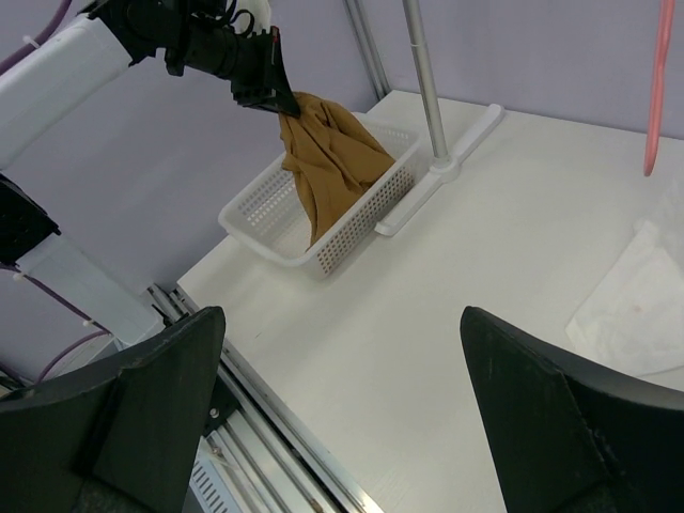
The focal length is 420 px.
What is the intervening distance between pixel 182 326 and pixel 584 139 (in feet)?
2.577

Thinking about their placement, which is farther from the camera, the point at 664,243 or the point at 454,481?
the point at 664,243

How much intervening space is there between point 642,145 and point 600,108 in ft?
0.315

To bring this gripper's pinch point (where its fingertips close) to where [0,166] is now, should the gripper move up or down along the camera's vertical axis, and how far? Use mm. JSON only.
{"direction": "up", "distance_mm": 110}

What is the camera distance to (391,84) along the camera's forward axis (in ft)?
3.438

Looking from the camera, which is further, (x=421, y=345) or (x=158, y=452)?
(x=421, y=345)

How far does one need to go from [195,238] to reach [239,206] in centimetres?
18.2

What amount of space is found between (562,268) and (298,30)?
70.6 cm

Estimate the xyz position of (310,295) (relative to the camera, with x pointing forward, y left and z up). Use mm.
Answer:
(715, 61, -59)

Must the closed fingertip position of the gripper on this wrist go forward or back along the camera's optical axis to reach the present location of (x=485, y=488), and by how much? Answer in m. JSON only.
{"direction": "forward", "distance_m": 0.299}

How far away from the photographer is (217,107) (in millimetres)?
833

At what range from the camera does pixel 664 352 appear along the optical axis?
466mm

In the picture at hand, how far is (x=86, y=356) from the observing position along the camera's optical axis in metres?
0.823

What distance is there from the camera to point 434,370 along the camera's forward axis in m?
0.554

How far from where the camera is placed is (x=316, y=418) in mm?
570

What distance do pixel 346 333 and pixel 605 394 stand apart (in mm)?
577

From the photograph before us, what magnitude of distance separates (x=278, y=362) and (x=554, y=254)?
1.445ft

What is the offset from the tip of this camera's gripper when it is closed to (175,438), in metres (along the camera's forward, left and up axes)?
(-0.042, 0.042, -0.026)

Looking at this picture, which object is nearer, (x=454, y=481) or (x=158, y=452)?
(x=158, y=452)

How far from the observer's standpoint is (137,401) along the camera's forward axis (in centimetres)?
8.8

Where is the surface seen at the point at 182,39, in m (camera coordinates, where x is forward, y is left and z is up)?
(0.475, 0.188, 0.255)

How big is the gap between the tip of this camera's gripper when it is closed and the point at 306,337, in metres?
0.528

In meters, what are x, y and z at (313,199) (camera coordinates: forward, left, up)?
(0.680, 0.053, 0.100)

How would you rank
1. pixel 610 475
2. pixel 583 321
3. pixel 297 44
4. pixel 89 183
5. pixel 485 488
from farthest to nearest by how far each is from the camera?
1. pixel 297 44
2. pixel 89 183
3. pixel 583 321
4. pixel 485 488
5. pixel 610 475

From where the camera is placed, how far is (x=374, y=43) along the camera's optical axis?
979 mm

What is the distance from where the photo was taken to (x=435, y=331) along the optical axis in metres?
0.588

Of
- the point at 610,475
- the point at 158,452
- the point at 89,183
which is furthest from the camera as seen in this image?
the point at 89,183
